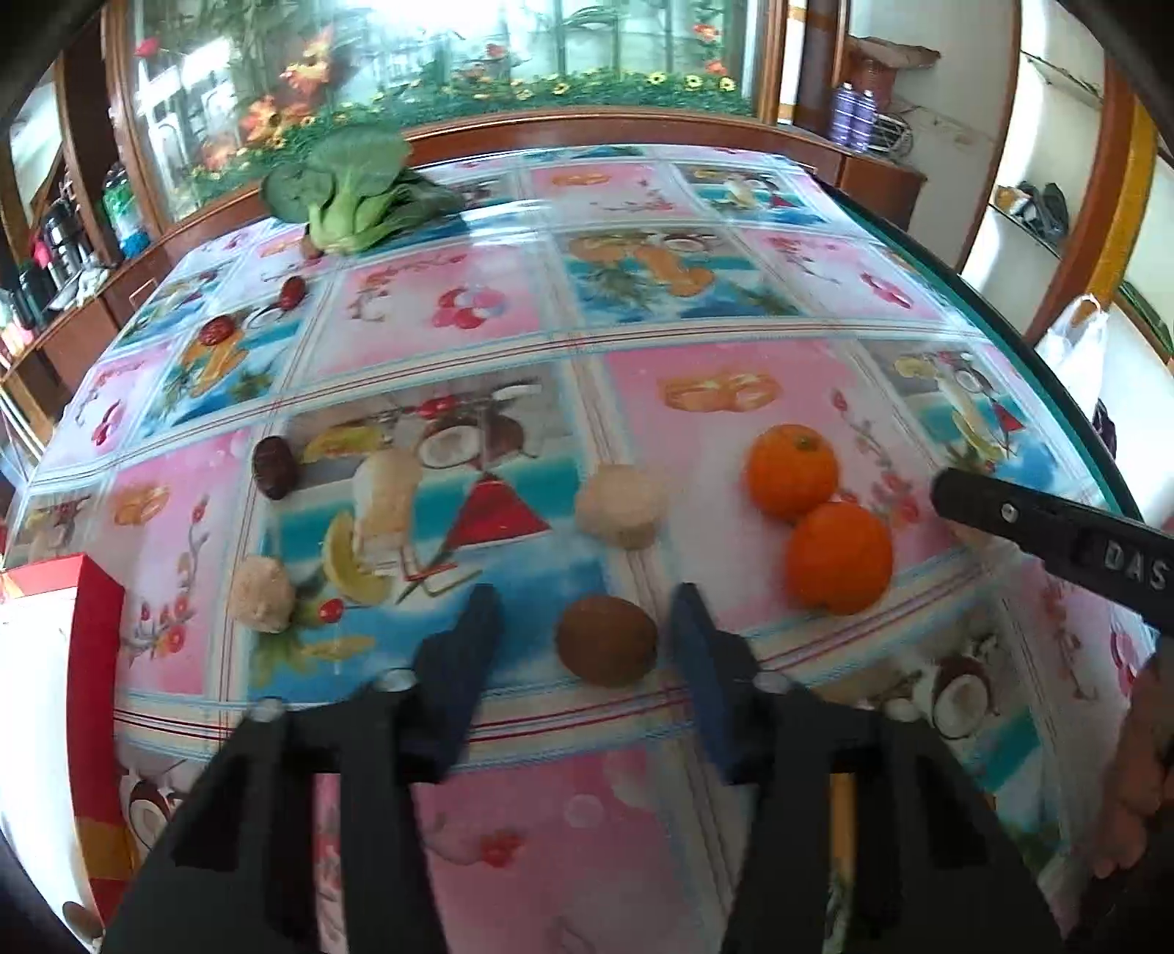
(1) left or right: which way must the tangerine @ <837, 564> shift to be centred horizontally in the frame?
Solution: left
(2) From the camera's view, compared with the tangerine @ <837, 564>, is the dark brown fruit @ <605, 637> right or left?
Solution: left
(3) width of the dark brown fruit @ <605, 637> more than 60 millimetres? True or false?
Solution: false
